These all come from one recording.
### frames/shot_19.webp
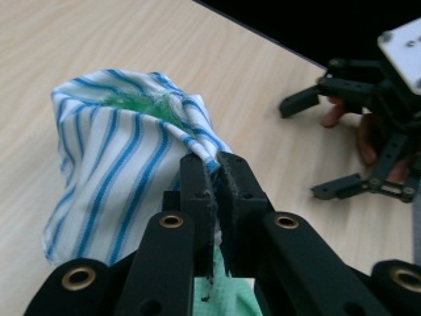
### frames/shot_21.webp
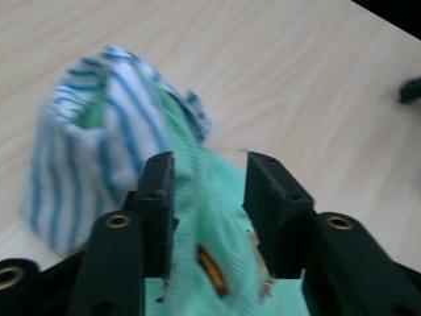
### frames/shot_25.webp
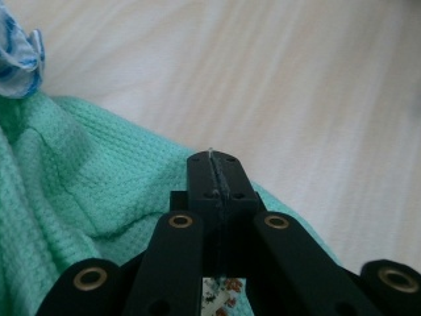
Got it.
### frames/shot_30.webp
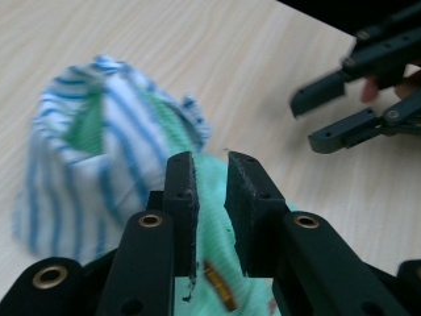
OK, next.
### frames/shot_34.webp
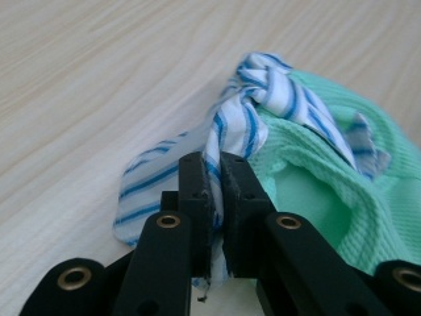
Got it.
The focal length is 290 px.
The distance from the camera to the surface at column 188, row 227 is 69 mm.
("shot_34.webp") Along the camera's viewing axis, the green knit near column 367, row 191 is 130 mm out.
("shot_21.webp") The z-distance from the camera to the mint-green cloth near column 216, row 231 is 180 mm.
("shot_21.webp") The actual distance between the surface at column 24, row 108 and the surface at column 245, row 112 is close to 177 mm.
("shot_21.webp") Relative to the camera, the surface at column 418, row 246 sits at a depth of 226 mm.
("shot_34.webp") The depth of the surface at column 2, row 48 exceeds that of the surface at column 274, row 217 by 116 mm.
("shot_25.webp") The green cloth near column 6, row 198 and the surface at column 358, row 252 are 134 mm apart.
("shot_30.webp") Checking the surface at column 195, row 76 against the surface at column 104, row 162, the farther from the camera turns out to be the surface at column 195, row 76.
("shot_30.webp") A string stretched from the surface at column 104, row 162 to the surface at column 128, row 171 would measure 13 mm.
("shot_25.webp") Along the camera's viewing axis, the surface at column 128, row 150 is 97 mm out.
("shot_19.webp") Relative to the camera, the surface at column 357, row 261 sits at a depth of 249 mm.
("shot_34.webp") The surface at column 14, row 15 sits 205 mm from the camera.
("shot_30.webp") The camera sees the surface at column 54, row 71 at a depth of 220 mm.
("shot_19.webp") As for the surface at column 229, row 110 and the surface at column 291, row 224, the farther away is the surface at column 229, row 110.
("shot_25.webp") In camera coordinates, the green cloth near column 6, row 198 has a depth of 80 mm.
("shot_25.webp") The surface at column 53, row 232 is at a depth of 83 mm.
